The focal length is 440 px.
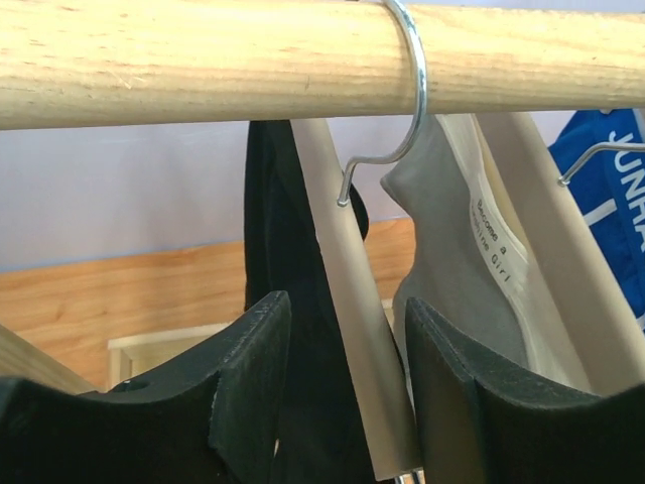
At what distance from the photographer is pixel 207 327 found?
0.594 meters

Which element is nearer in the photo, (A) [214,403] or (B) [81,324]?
(A) [214,403]

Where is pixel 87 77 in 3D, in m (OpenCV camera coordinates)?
(-0.048, -0.034, 0.091)

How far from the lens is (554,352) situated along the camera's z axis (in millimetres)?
182

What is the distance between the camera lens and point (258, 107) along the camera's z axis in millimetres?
104

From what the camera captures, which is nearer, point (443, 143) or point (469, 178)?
point (469, 178)

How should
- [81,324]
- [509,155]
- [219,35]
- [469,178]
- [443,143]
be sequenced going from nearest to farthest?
[219,35]
[509,155]
[469,178]
[443,143]
[81,324]

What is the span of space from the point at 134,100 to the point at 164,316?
1.975 ft

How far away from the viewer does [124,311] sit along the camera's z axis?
64.7 centimetres

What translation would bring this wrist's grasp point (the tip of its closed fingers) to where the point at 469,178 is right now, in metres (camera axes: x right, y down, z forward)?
(0.071, -0.054, 0.080)

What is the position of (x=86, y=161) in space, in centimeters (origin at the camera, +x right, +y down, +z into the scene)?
(-28.4, -9.6, 53.7)

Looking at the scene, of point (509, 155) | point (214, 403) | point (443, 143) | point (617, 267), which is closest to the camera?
point (214, 403)

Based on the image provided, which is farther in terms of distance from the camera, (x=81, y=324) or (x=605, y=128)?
(x=81, y=324)

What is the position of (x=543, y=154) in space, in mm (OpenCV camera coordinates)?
(102, -40, 194)

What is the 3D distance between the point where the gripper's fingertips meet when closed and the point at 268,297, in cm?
2.6

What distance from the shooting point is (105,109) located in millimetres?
96

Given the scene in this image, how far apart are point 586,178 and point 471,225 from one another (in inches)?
5.92

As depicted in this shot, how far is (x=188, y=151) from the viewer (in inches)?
22.07

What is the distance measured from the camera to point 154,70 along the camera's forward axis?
0.305ft

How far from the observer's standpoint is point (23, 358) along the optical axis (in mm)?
274

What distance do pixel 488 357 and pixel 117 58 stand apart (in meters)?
0.098

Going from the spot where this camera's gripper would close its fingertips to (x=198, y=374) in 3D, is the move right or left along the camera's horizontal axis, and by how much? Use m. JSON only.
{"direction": "left", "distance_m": 0.030}

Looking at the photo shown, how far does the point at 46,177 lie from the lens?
0.543 metres

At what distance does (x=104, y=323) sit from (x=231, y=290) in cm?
18.2

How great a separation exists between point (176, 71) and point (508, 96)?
85 mm

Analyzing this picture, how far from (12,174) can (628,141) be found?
0.623m

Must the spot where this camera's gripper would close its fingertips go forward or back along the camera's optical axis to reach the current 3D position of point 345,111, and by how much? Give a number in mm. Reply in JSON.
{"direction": "back", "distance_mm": 38}
